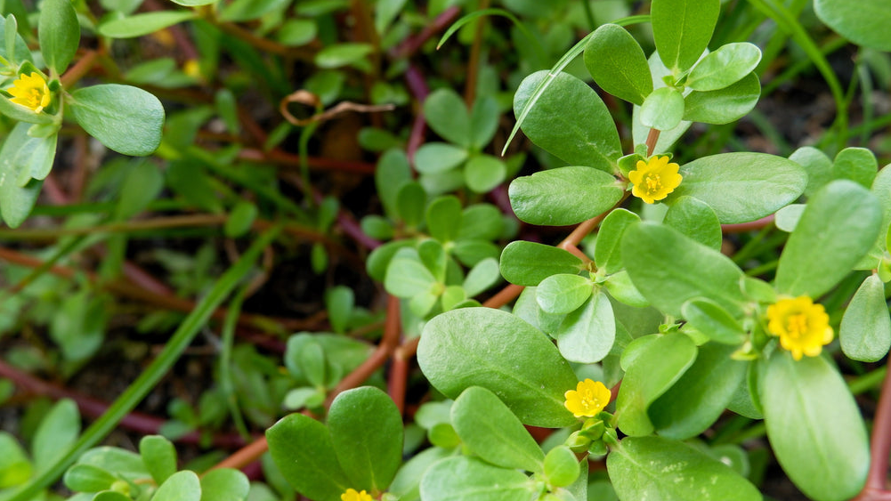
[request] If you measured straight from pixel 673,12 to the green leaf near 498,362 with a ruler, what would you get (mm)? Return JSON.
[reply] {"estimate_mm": 60}
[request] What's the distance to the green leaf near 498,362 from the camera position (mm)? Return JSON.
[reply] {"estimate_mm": 134}
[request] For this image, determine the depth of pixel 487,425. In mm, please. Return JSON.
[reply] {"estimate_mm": 126}
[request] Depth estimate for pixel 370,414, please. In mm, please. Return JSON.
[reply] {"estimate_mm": 141}
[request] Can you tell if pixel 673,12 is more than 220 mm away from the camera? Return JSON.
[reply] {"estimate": false}
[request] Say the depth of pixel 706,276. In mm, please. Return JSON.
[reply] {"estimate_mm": 118}
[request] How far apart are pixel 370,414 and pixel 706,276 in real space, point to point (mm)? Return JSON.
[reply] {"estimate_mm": 58}
